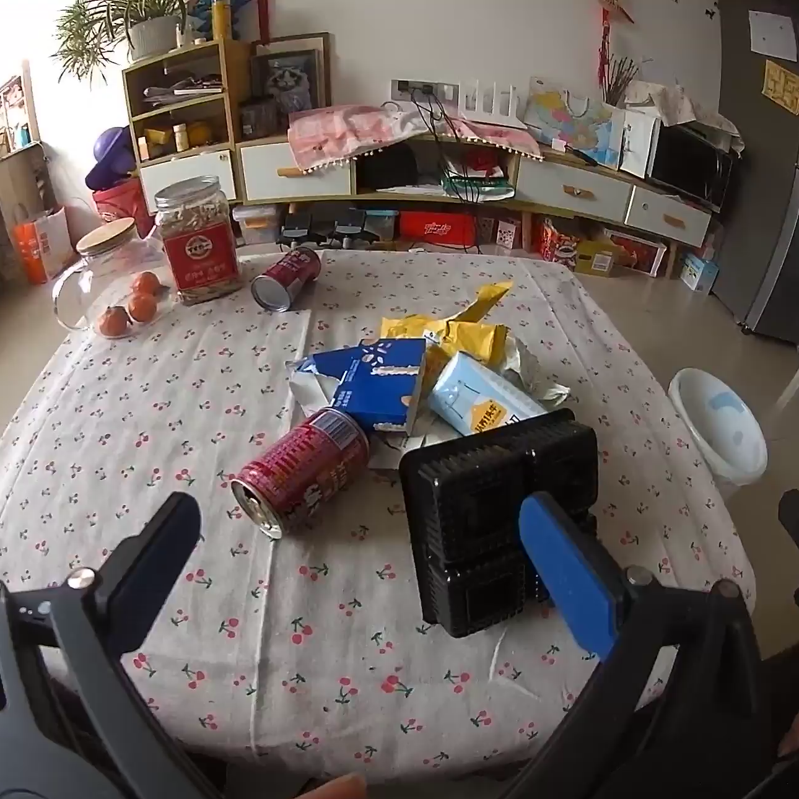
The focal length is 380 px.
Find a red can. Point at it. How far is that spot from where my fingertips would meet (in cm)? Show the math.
Where the fingertips would meet: pixel (358, 488), depth: about 13.1 cm
Red can: pixel (280, 490), depth: about 21.5 cm
Forward = object depth - fingertip depth = 21.5 - 13.1 = 8.4 cm
Right of the fingertips: about -4.6 cm
Down from the fingertips: about 2.5 cm
Straight-line distance = sqrt(forward^2 + right^2 + down^2) = sqrt(8.4^2 + (-4.6)^2 + 2.5^2) = 9.9 cm
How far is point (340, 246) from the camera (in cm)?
119.6
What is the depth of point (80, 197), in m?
1.339
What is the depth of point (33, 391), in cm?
36.0
